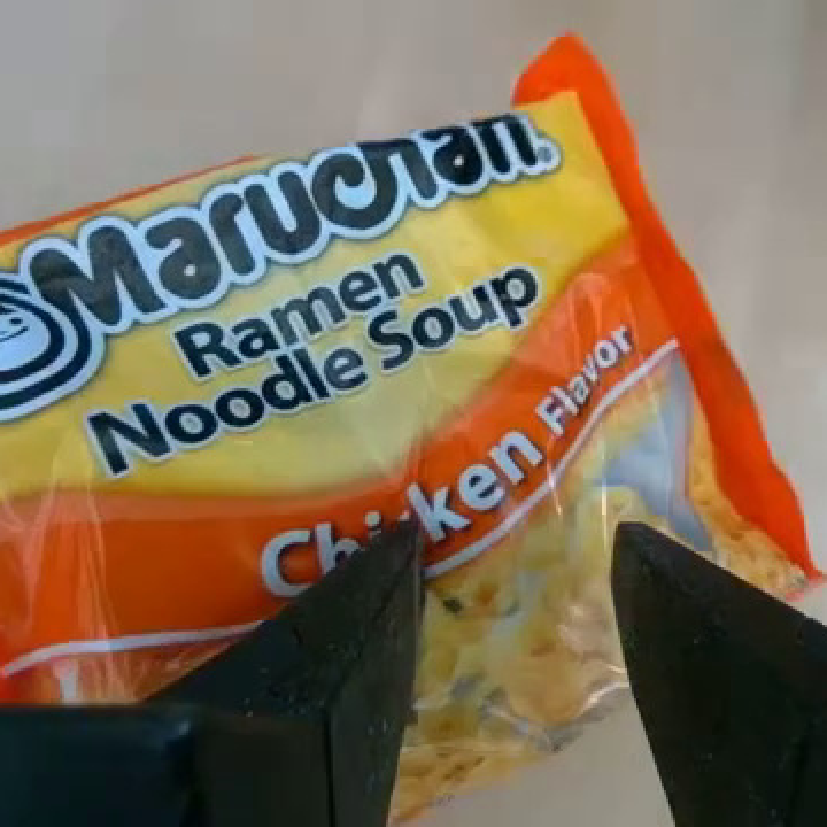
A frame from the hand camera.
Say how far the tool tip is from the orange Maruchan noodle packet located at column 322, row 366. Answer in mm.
Around 38 mm to the orange Maruchan noodle packet located at column 322, row 366.
